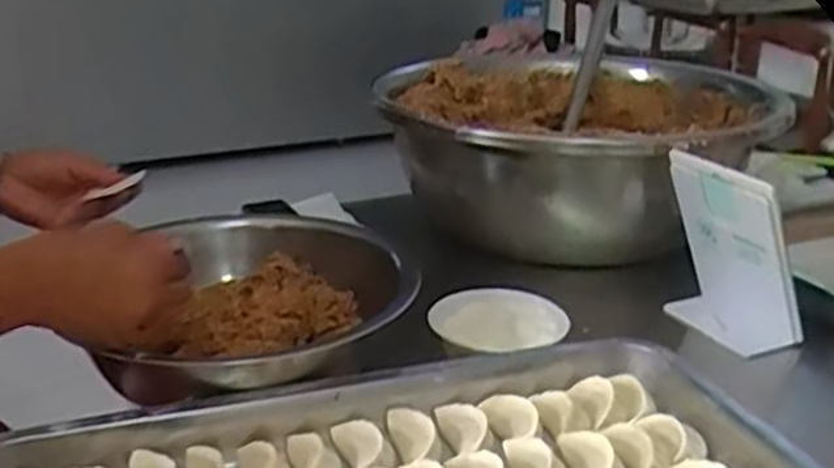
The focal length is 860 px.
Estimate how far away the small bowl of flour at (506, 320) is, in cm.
72.2
